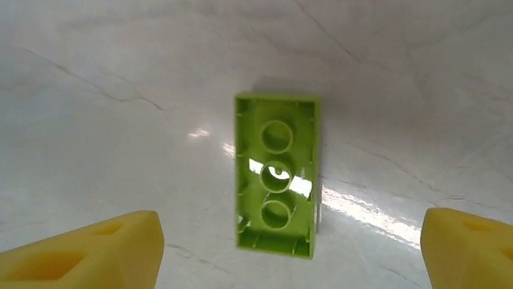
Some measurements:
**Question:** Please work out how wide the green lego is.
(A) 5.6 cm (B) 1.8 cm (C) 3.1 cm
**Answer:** C

